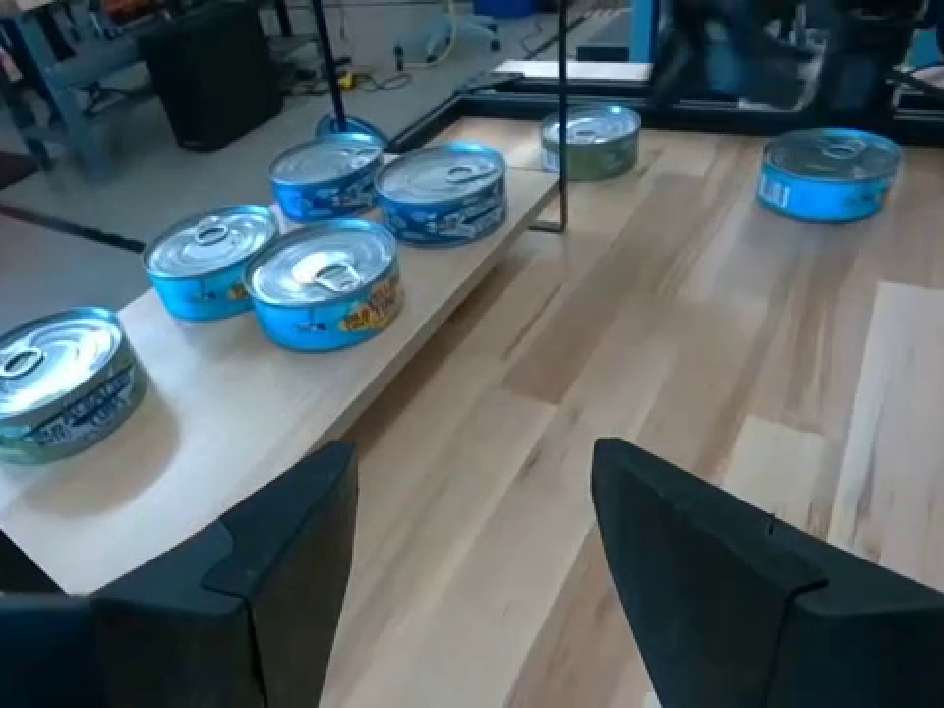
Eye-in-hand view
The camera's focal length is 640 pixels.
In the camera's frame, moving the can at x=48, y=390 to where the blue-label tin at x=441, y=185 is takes 18.7 centimeters to the right, 12.4 centimeters up and 10.6 centimeters forward.
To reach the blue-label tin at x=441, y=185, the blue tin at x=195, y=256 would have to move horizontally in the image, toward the right.
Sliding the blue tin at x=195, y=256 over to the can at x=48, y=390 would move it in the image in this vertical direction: down.
